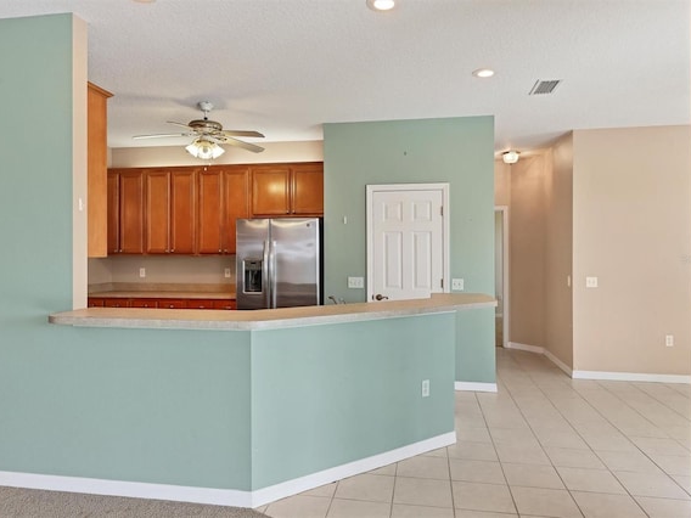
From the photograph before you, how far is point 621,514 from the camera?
2584 millimetres

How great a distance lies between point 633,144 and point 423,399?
4.04 meters

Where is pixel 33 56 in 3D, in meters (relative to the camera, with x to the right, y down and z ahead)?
(-1.89, -1.23, 2.86)

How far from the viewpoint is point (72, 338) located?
2.75 m

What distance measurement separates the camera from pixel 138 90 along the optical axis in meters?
4.11

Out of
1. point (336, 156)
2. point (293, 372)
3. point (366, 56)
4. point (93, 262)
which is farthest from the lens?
point (93, 262)

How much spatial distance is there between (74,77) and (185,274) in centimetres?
373

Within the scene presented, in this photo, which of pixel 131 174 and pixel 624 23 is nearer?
pixel 624 23

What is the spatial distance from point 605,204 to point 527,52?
111 inches

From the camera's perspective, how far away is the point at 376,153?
5121mm

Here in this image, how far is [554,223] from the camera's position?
245 inches

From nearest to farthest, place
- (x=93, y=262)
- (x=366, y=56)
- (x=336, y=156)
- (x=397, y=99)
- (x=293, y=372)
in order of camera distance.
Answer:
(x=293, y=372)
(x=366, y=56)
(x=397, y=99)
(x=336, y=156)
(x=93, y=262)

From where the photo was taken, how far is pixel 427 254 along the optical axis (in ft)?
16.7

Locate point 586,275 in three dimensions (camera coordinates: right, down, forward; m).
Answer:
(2.76, 0.19, 5.52)

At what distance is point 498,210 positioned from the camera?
24.1ft

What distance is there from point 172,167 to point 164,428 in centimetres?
404

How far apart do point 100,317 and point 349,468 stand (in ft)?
5.65

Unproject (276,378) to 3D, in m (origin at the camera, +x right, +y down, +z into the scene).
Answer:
(-0.39, 0.67, 2.68)

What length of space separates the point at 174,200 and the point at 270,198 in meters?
1.24

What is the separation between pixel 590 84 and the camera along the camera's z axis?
3.99 meters

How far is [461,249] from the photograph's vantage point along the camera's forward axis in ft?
16.7

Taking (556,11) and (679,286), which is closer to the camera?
(556,11)
